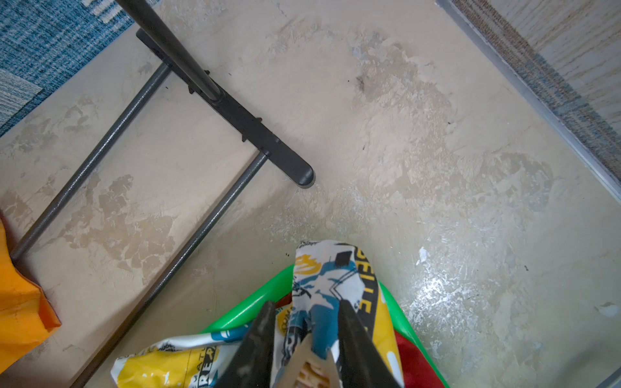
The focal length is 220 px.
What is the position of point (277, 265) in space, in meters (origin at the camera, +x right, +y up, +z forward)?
(-0.038, -0.088, 0.280)

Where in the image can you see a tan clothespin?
(312, 366)

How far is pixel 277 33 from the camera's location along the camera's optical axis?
12.10 inches

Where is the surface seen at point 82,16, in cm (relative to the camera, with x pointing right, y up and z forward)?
(-32.5, 23.7, 31.5)

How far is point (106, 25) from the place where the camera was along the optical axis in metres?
0.338

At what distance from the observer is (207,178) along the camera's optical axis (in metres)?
0.299

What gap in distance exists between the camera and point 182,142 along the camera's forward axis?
30.7cm

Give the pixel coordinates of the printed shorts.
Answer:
(323, 285)

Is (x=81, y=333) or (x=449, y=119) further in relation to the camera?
(x=81, y=333)

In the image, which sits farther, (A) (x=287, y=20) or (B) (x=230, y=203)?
(A) (x=287, y=20)

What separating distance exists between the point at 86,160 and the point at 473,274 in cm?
53.0

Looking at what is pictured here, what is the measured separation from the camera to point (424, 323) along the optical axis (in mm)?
256

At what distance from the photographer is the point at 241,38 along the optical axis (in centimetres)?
31.2

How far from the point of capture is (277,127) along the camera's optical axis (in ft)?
0.968

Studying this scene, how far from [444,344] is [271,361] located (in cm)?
26.3

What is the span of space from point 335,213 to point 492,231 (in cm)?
18.5

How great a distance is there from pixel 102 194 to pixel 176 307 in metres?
0.186

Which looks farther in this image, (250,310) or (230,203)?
(230,203)

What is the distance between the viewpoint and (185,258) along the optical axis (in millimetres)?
281
